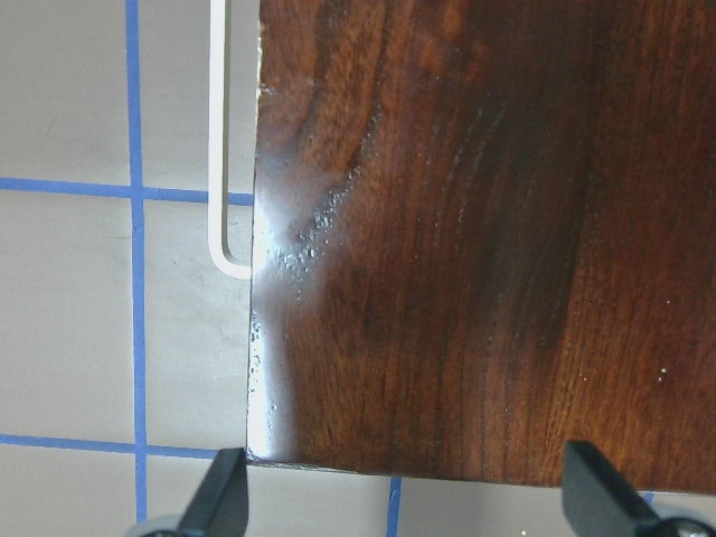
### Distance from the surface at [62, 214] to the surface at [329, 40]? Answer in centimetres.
Straight line: 33.4 centimetres.

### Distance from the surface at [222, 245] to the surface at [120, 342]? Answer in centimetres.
Straight line: 24.1 centimetres.

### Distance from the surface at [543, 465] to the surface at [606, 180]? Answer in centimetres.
Straight line: 14.1 centimetres.

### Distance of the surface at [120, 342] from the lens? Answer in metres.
The depth is 0.464 metres.

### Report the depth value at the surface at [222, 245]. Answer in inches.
It's roughly 11.2 inches from the lens.

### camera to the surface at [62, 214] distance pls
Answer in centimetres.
About 44.1 centimetres from the camera.

